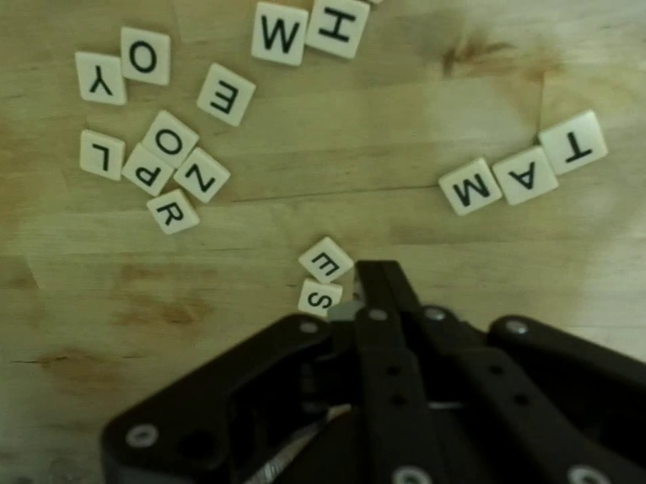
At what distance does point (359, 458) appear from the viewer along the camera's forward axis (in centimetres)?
8.1

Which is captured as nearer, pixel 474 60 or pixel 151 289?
pixel 474 60

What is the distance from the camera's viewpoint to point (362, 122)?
195 mm

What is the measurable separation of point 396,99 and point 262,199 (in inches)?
2.79

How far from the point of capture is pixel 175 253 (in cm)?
23.9

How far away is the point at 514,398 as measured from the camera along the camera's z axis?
92 millimetres

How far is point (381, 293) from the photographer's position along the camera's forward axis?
0.144 m

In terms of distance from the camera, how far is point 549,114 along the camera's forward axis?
187 millimetres

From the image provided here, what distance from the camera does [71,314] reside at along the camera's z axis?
269 mm

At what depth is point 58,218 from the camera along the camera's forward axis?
0.772 feet

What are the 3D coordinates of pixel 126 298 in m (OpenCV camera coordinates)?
(-0.106, 0.031, 0.258)

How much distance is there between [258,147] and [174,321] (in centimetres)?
11.5

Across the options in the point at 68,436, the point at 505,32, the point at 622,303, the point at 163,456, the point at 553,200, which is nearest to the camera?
the point at 163,456

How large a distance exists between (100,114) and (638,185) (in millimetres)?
217

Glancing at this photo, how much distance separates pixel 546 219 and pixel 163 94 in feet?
0.540

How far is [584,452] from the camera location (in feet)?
0.250

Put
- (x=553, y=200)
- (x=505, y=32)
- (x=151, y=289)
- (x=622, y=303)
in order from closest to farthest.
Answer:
(x=505, y=32)
(x=553, y=200)
(x=622, y=303)
(x=151, y=289)

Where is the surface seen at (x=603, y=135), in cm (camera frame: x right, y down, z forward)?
(10.2, -3.9, 19.0)

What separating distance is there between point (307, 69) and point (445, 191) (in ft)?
0.241

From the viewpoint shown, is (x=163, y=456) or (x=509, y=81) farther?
(x=509, y=81)

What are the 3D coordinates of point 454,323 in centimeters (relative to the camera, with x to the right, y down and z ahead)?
(3.3, 2.1, 12.8)

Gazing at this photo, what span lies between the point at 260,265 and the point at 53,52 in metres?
0.126

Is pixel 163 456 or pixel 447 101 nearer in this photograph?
pixel 163 456
